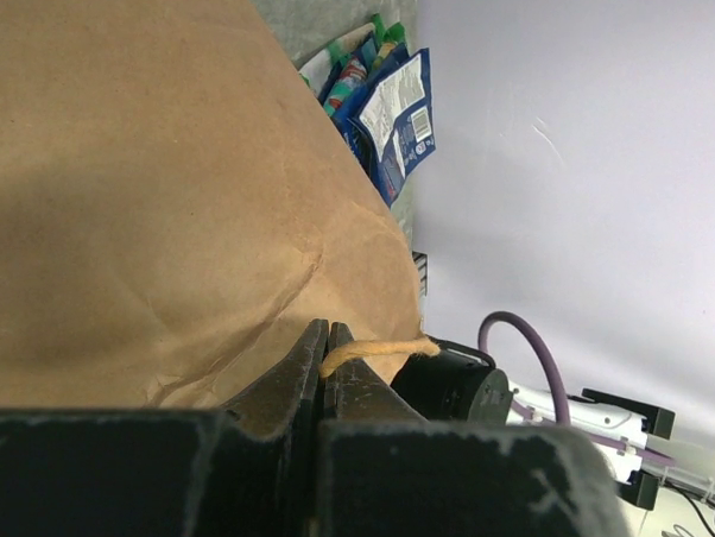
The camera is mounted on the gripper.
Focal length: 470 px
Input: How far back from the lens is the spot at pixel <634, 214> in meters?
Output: 0.715
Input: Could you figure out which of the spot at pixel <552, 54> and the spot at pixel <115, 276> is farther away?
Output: spot at pixel <552, 54>
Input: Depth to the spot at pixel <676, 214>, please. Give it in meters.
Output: 0.686
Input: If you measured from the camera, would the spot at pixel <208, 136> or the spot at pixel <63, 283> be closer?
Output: spot at pixel <63, 283>
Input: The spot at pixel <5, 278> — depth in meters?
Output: 0.117
